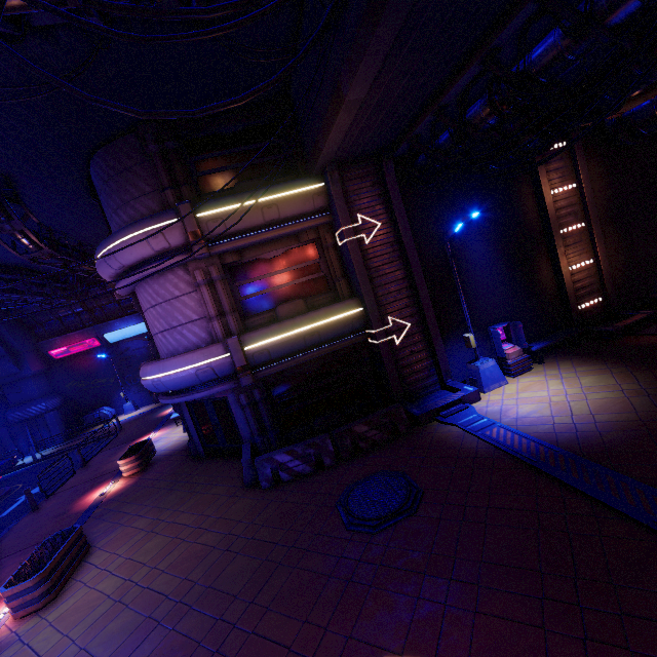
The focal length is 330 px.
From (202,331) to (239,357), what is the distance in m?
2.00

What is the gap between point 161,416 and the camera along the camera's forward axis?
25547 millimetres

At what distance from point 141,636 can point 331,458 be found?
5733mm

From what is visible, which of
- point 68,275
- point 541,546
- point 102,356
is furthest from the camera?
point 102,356

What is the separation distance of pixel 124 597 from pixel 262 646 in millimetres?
4248

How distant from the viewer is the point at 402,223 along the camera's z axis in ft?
39.7

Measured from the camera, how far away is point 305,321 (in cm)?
1184

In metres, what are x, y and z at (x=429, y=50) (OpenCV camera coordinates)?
(2.11, -5.78, 6.84)

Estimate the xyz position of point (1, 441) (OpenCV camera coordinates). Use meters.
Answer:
(-26.59, 9.23, 26.72)

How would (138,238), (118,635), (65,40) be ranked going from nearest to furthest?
1. (118,635)
2. (65,40)
3. (138,238)

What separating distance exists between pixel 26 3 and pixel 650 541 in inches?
529

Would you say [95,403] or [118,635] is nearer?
[118,635]

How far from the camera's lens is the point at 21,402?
2766cm

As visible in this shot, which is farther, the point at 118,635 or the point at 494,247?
the point at 494,247

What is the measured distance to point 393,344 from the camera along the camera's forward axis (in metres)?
12.4

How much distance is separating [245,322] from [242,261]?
2.31 meters

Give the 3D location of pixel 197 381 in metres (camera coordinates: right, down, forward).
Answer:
(-4.54, 1.84, 11.41)

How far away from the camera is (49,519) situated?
1310 centimetres

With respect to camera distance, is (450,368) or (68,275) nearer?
(450,368)

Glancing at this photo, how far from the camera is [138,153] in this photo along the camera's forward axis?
11320 millimetres

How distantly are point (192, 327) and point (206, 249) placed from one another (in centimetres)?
295

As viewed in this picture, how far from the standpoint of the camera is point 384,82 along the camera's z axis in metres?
7.46

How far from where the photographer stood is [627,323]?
12.9m
